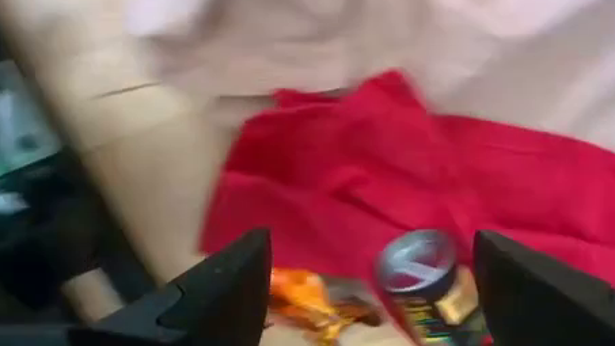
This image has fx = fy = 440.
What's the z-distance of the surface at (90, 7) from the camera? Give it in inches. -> About 8.7 in from the camera.
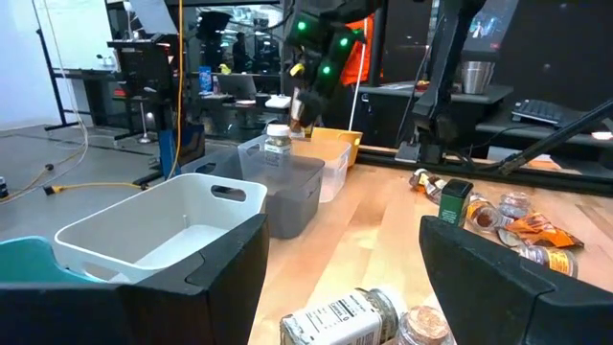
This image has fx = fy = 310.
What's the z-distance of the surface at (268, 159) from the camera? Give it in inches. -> About 22.0 in from the camera.
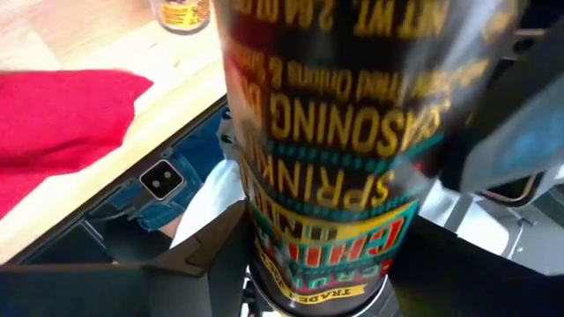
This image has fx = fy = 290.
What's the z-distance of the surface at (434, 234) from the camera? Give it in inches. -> About 2.9 in from the camera.
